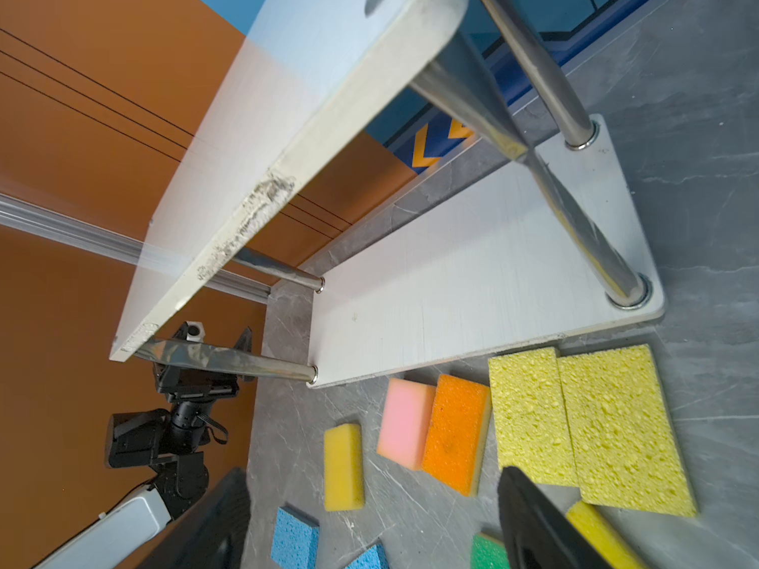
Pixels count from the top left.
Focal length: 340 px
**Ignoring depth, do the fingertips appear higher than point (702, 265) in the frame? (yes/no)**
No

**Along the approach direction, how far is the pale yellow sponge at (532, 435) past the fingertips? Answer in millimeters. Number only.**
180

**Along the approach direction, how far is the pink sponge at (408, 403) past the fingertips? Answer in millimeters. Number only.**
280

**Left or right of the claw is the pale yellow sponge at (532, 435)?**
right

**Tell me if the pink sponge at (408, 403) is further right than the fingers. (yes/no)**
Yes

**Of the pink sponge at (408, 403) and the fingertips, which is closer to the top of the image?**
The pink sponge at (408, 403)

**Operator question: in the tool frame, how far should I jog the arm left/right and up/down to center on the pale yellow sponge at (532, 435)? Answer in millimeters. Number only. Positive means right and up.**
165, -188

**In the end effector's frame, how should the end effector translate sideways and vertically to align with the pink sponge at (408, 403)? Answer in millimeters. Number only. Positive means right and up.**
52, -244

